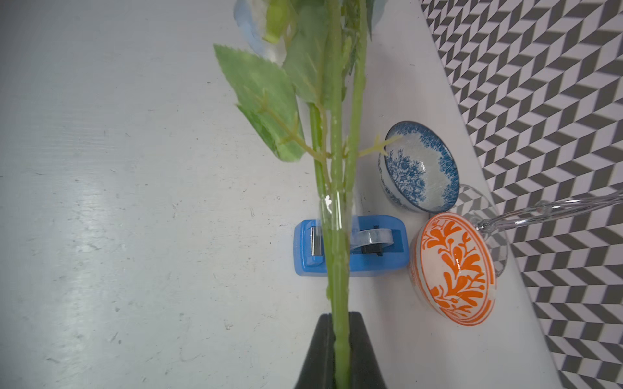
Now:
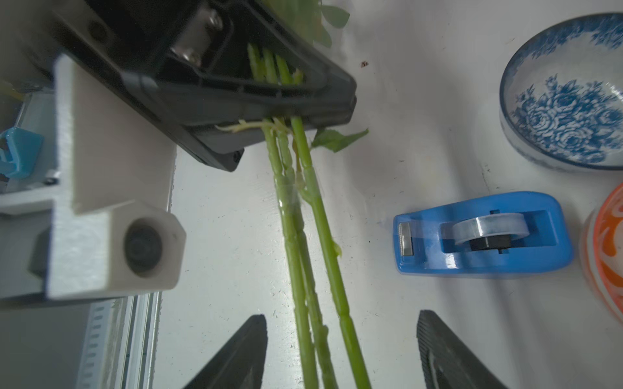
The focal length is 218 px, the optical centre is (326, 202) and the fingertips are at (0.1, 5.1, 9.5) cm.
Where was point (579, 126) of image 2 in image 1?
[408, 183]
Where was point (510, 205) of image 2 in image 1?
[383, 223]
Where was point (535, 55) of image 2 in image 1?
[398, 133]
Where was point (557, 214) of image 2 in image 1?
[404, 232]
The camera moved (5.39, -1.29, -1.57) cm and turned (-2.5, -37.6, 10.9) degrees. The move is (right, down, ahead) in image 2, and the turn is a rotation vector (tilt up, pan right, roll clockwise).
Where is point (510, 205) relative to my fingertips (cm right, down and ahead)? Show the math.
Match in image 1: (383, 223)
Lens distortion: small
Corrected for the turn = (383, 223) rotated by (2.5, 37.6, -10.9) degrees = (611, 185)
Shift in x = 611 - 510 = 101 px
Pixels from centre = 611 - 326 = 285 px
Depth = (focal length × move right - pixels from centre × move ahead) / shift = (218 × 5.39 - 285 × (-1.57)) / 101 = (1175.02 - (-447.45)) / 101 = 1622.47 / 101 = 16.1 cm
Right of the camera = (x - centre x) × depth / focal length = (510 - 326) × 16.1 / 218 = 13.6 cm
Down from the camera = (y - centre y) × depth / focal length = (205 - 202) × 16.1 / 218 = 0.2 cm
From the fingertips = (right, down, depth) - fingertips = (13.6, 0.2, 16.1) - (0.1, 5.1, 9.5) = (13.5, -4.9, 6.6) cm
Is that point where the fingertips would close? no
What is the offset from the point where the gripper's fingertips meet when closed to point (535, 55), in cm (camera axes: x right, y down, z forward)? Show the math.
Match in image 1: (398, 133)
Lens distortion: small
Corrected for the turn = (398, 133) rotated by (2.5, 37.6, -10.9) degrees = (618, 32)
Shift in x = 618 - 535 = 83 px
Pixels from centre = 618 - 326 = 292 px
Depth = (focal length × move right - pixels from centre × move ahead) / shift = (218 × 5.39 - 292 × (-1.57)) / 83 = (1175.02 - (-458.44)) / 83 = 1633.46 / 83 = 19.7 cm
Right of the camera ≈ 18.9 cm
Down from the camera ≈ -12.4 cm
From the fingertips = (right, down, depth) - fingertips = (18.9, -12.4, 19.7) - (0.1, 5.1, 9.5) = (18.8, -17.5, 10.2) cm
Is that point where the fingertips would close? no
